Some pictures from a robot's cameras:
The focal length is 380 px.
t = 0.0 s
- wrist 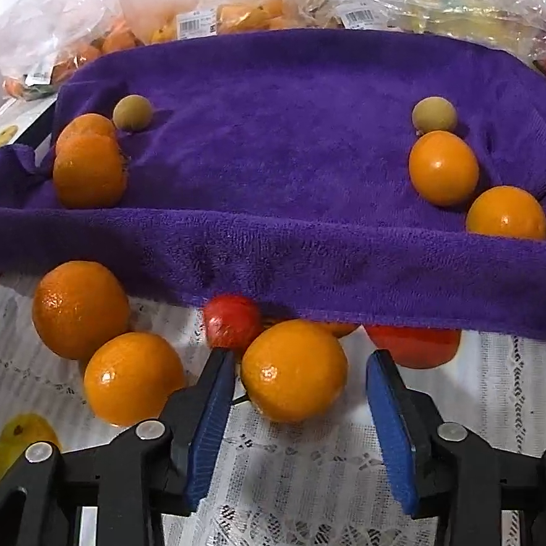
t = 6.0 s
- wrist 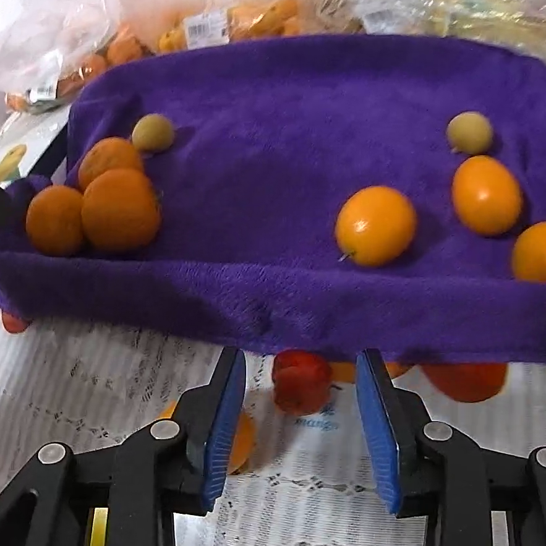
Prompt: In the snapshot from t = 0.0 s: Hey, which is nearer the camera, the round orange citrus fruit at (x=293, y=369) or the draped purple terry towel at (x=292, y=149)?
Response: The round orange citrus fruit

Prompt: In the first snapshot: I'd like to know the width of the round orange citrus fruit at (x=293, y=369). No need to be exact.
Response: Approximately 3 cm

